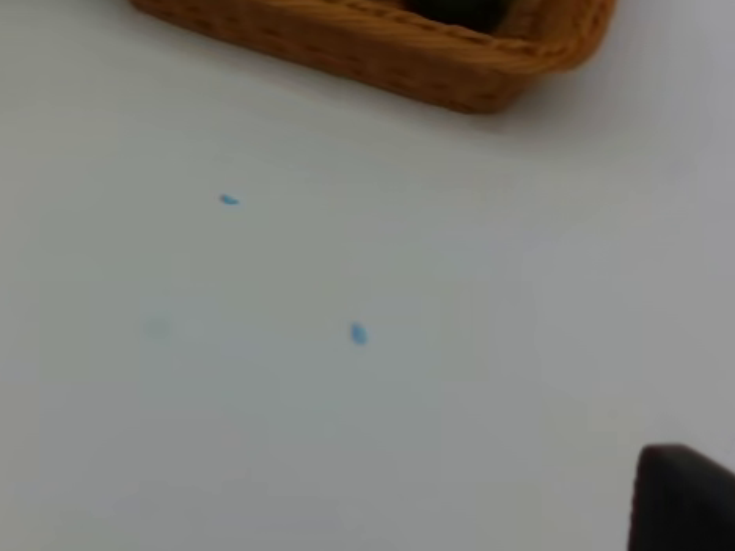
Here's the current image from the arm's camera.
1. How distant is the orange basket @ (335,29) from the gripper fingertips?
40.9 cm.
